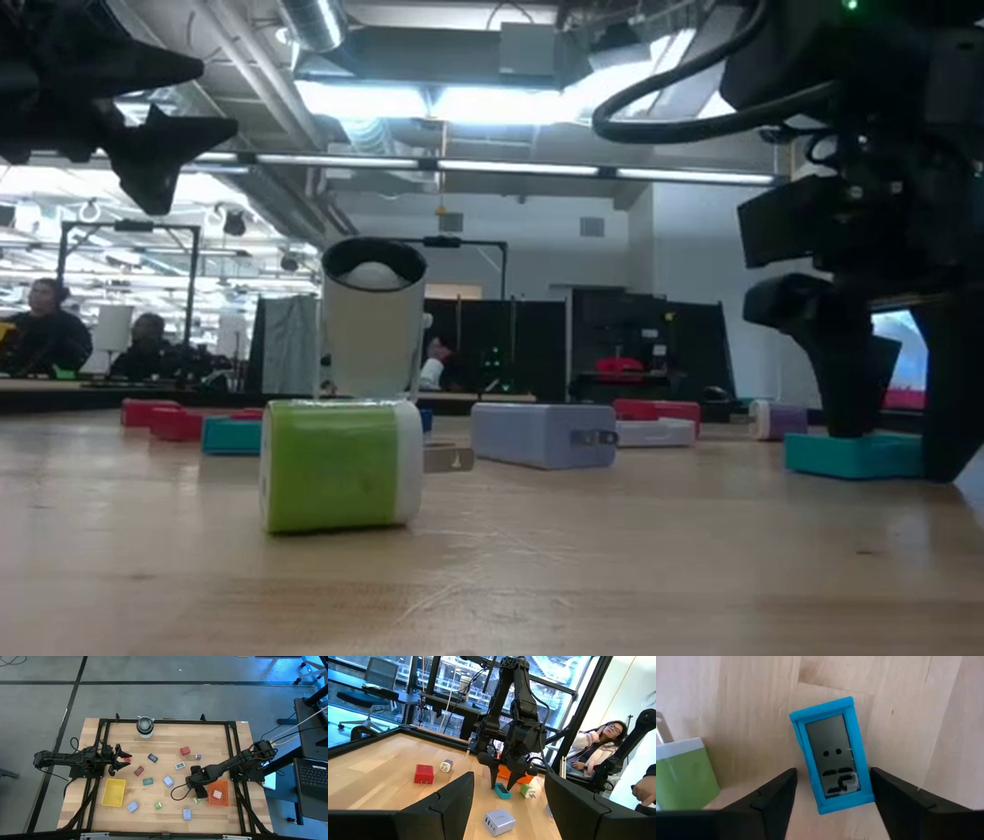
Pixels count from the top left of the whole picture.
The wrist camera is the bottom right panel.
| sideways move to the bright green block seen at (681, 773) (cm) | left: 7.7 |
